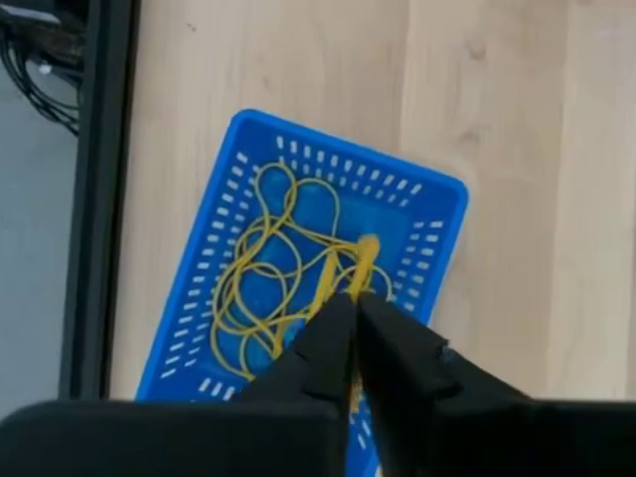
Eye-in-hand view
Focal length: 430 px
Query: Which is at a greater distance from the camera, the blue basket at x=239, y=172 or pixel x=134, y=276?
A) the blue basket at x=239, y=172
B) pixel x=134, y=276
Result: B) pixel x=134, y=276
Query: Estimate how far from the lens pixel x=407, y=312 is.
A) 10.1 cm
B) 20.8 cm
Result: B) 20.8 cm
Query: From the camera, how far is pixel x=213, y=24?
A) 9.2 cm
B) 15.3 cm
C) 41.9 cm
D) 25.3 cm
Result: D) 25.3 cm
